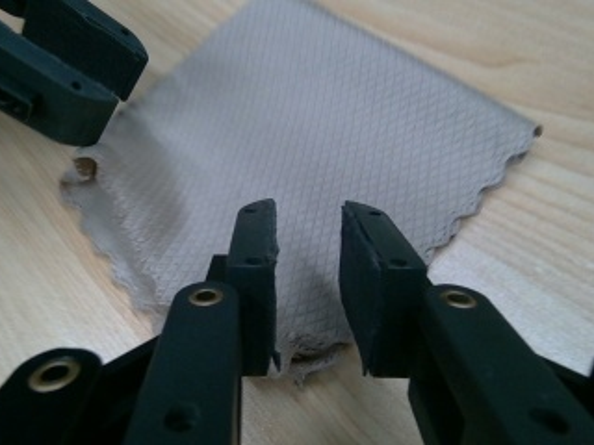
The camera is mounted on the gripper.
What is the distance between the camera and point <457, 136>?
approx. 146 millimeters
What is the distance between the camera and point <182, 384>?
approx. 50 millimeters
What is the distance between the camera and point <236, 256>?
approx. 73 millimeters
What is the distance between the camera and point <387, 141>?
approx. 148 millimeters
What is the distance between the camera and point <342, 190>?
approx. 130 millimeters
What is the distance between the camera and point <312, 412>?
approx. 107 millimeters
